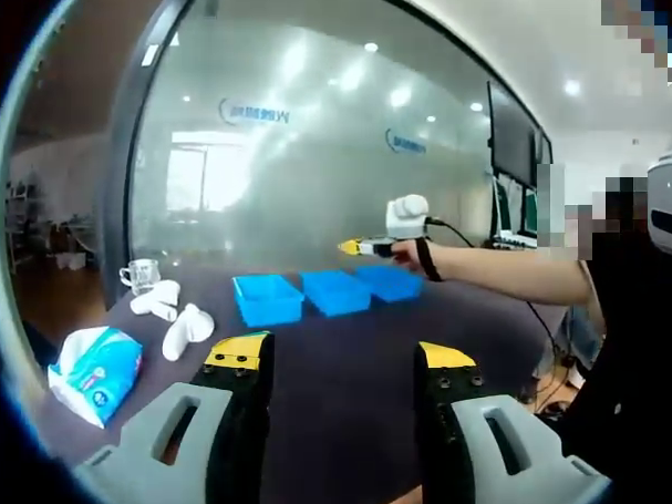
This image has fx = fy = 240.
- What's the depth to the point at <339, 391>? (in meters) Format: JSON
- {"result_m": 0.252}
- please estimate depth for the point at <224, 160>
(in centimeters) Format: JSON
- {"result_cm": 62.0}
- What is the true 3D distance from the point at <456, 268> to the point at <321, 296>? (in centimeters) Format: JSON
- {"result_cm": 25.9}
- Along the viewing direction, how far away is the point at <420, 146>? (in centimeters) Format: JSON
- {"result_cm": 94.7}
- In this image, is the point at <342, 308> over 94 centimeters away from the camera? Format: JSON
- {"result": false}
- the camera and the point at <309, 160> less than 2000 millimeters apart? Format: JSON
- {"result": true}
